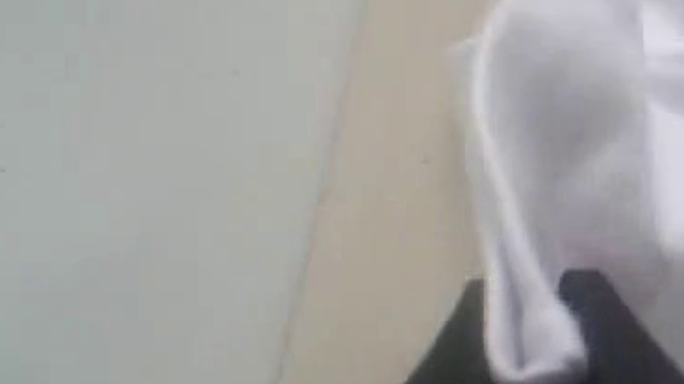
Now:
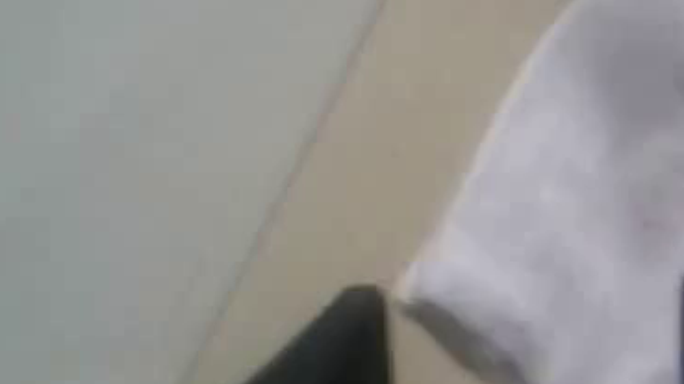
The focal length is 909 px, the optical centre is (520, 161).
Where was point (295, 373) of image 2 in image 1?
on the gripper
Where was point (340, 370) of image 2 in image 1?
on the gripper
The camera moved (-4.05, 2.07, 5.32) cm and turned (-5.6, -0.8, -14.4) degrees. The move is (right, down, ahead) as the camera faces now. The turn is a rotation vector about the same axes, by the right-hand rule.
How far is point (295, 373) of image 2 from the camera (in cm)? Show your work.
Same point in image 1: it moves with the camera, so can't triangulate
Depth ≈ 9.6 cm
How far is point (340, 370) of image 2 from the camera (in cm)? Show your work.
Same point in image 1: it moves with the camera, so can't triangulate
Depth ≈ 11.4 cm
